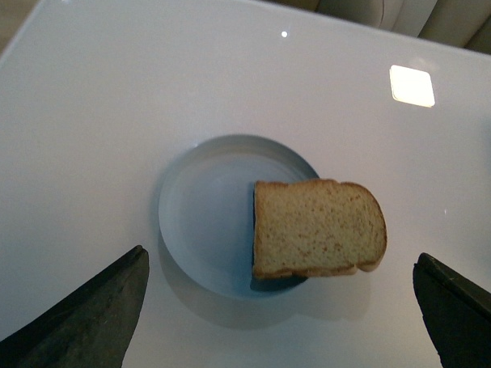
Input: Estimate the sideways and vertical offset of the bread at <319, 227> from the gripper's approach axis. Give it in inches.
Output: The gripper should go 2.6 in right and 5.5 in down.
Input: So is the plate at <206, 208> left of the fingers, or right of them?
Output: Left.
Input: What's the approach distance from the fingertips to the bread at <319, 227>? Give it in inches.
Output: Something like 8.1 in.
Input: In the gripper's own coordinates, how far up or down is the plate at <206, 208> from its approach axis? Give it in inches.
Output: The up/down offset of the plate at <206, 208> from the tool axis, in the gripper's frame, is 5.4 in down.
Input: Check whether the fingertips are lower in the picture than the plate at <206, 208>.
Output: Yes.
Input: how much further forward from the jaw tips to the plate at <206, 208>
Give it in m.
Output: Around 0.241 m to go.
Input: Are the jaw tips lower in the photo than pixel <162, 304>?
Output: No.
